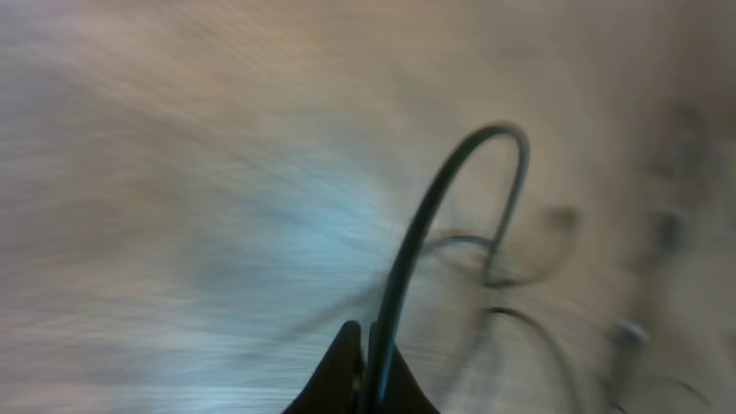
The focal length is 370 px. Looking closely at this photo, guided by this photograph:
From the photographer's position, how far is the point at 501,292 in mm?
250

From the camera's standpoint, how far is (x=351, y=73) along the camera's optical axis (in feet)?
0.435

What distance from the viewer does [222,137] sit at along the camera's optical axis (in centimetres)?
11.1

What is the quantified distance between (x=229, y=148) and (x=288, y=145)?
0.020 metres

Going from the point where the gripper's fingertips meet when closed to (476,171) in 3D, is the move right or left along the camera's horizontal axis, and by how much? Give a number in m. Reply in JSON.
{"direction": "right", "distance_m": 0.057}

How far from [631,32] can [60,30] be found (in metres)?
0.331

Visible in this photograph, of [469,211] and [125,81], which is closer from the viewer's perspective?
[125,81]

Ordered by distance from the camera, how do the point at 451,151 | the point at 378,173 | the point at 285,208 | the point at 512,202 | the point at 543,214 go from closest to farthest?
1. the point at 285,208
2. the point at 378,173
3. the point at 451,151
4. the point at 512,202
5. the point at 543,214

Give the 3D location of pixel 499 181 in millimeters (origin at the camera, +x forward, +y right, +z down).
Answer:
(211, 74, -15)

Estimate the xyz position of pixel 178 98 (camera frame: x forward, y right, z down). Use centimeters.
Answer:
(10.1, -5.2, -3.0)

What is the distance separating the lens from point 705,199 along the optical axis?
0.616 meters

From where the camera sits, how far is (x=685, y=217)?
0.562 meters

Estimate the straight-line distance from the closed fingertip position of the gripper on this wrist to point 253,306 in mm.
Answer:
56

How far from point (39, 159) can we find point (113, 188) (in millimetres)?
16

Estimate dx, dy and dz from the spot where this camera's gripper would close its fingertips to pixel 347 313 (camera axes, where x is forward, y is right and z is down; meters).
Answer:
(0.069, -0.008, 0.013)

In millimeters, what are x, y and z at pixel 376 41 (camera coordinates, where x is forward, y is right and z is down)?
(135, 3, -61)

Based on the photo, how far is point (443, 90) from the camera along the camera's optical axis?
0.164 metres

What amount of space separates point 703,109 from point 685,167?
0.072 metres

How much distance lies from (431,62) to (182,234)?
116 millimetres

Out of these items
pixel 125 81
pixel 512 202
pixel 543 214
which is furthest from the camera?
pixel 543 214

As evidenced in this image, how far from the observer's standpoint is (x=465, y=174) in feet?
0.622

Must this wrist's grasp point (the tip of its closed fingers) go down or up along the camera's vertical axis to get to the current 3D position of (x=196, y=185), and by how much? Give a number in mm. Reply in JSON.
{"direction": "up", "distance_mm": 40}

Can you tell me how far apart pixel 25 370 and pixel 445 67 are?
0.172 metres

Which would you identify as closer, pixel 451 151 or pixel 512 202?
pixel 451 151

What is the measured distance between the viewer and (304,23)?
11.7 centimetres

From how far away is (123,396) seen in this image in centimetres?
11.3
